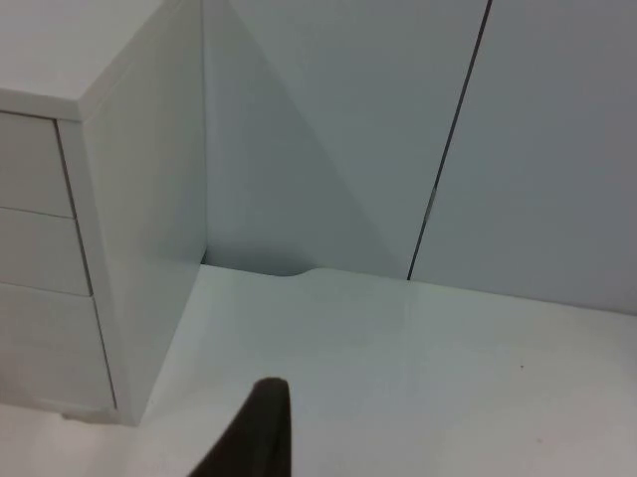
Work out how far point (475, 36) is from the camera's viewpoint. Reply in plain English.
Somewhere near 551mm.
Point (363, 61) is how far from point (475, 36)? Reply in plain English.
About 102mm.
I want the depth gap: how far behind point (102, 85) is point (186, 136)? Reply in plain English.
About 205mm further away.
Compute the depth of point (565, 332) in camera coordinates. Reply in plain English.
724mm, roughly.
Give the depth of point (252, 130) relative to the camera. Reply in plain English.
It's roughly 638mm from the lens.
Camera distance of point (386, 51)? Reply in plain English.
Looks like 567mm.
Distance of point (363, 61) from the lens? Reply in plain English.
Close to 576mm.
